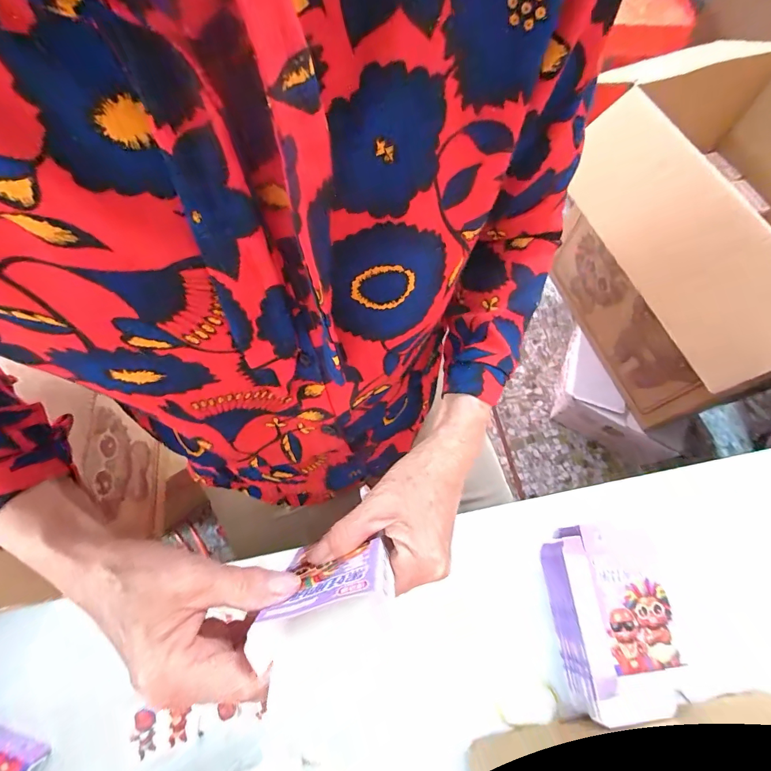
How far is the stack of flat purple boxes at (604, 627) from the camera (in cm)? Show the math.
Edges: (586, 525), (632, 726)
Real size ≈ 17.6 cm
Size in pixels = sqrt((632 - 586)^2 + (726 - 525)^2) = 206 px
Focal length ≈ 380 px
Distance from the camera = focal length * real size / size in pixels = 380 * 17.6 / 206 = 32.5 cm
